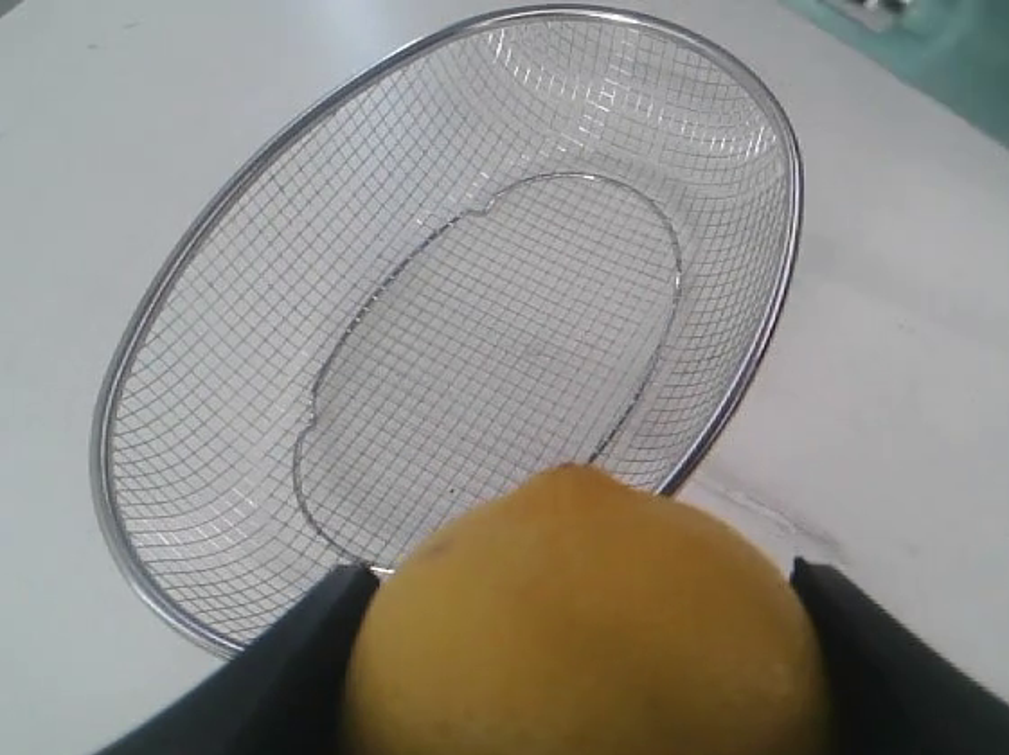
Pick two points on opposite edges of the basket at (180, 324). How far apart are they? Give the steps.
Physical size ≈ 26.7 cm
Edge pixels: (95, 431), (801, 169)
Size in the image = √((801 - 95)² + (431 - 169)²) = 753 px
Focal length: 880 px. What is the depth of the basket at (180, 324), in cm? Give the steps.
Depth = focal length × physical size / size in the image = 880 × 26.7 / 753 = 31.2 cm
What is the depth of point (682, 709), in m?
0.083
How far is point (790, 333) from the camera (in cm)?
38.3
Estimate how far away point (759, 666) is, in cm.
8.9
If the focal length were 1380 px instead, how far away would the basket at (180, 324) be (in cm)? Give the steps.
Depth = focal length × physical size / size in the image = 1380 × 26.7 / 753 = 48.9 cm
